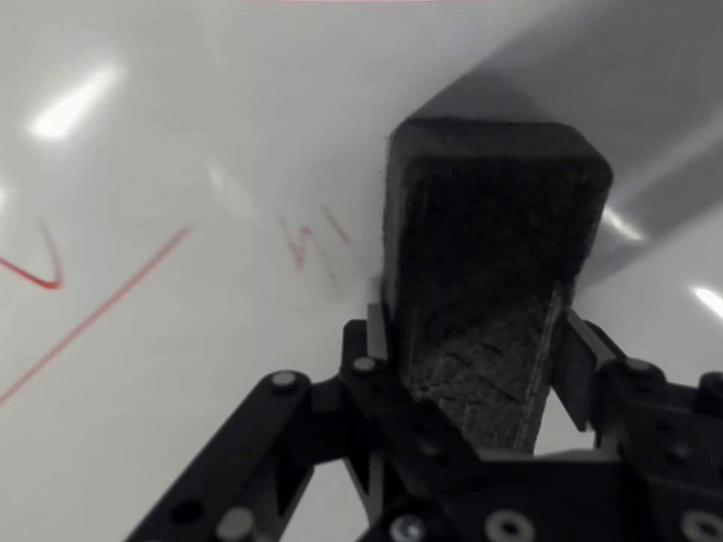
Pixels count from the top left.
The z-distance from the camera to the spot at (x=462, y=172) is 150 millimeters.
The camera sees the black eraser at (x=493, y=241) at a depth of 161 millimeters.
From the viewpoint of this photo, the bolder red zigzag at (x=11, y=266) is 199 millimeters away.
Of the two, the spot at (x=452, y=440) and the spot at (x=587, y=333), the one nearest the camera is the spot at (x=452, y=440).
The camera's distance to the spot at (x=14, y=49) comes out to 165 millimeters.
